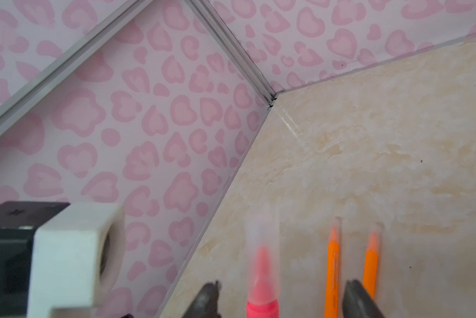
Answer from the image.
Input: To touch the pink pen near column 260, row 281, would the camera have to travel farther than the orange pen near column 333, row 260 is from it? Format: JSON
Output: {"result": "no"}
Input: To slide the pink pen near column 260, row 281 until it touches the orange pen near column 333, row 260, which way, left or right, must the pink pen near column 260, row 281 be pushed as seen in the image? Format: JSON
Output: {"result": "right"}
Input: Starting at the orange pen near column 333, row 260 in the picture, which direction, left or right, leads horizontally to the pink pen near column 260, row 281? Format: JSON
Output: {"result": "left"}
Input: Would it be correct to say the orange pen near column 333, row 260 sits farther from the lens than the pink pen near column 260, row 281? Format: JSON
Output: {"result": "yes"}
